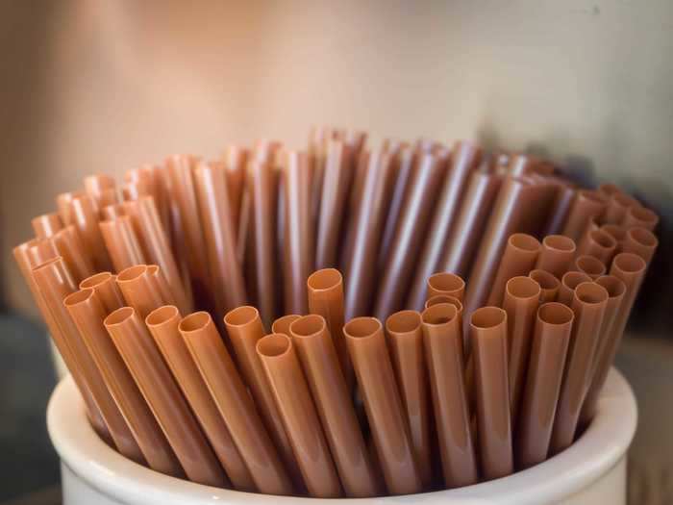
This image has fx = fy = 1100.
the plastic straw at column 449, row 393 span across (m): 0.007
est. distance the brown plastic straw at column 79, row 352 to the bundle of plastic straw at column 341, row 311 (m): 0.058
